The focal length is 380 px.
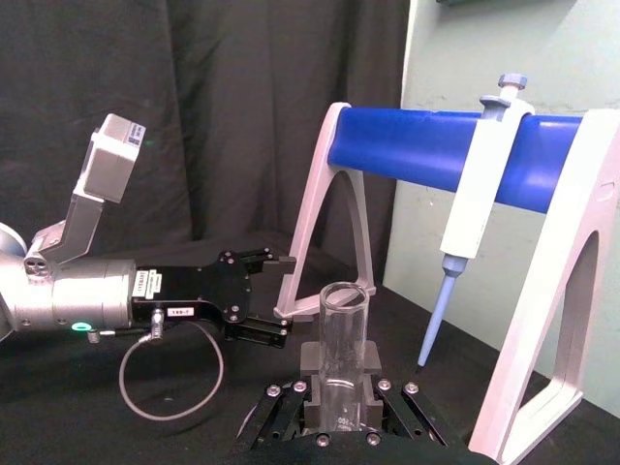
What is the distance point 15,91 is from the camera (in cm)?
57.1

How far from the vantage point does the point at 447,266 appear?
298 mm

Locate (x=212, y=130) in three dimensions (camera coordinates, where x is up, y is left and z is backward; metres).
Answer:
(0.203, 0.190, -0.749)

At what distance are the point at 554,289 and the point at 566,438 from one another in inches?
7.53

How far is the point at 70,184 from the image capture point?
2.126ft

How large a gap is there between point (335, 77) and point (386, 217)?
1.246ft

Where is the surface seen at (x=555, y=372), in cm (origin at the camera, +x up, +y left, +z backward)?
(-13.8, -24.4, -37.4)

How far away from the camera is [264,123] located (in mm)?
788

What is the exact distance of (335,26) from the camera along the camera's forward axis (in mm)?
774

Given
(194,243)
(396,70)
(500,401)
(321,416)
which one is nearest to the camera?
(321,416)

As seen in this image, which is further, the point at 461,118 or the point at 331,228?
the point at 331,228

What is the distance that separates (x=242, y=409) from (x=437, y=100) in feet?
2.403

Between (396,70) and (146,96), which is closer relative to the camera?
(146,96)

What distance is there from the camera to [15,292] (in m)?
0.278

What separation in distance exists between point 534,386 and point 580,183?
26.0 centimetres

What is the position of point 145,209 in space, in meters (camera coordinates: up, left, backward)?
(0.045, 0.311, -0.724)

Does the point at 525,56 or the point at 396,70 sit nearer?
the point at 525,56

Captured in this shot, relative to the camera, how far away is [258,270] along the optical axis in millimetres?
389

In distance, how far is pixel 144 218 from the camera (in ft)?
2.393

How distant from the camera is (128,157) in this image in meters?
0.229

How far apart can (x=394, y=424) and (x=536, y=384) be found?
0.367 metres

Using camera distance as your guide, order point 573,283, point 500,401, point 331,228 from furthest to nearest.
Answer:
point 331,228
point 573,283
point 500,401

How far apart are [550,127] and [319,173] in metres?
0.255
